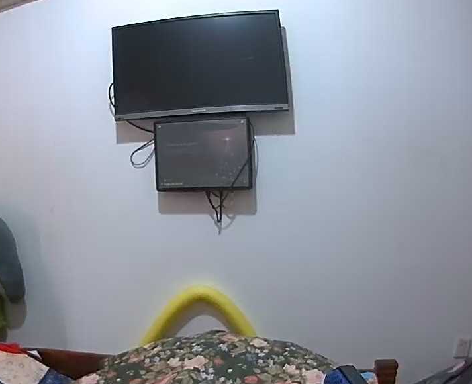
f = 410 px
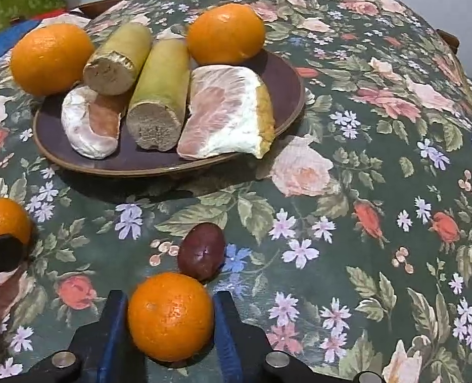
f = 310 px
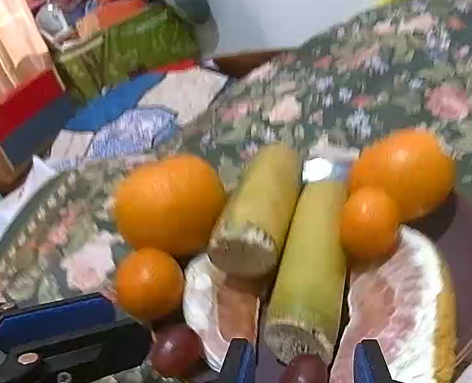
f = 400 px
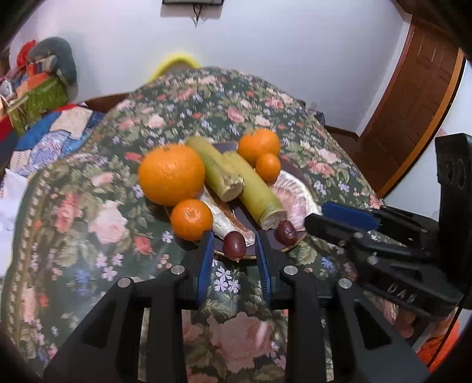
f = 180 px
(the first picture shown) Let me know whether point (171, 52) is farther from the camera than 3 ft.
Yes.
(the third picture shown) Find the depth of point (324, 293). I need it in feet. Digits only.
0.5
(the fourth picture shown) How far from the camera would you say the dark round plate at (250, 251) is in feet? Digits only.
0.5
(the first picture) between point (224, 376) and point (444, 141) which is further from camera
point (444, 141)
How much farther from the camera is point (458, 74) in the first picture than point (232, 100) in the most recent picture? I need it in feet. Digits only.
4.0
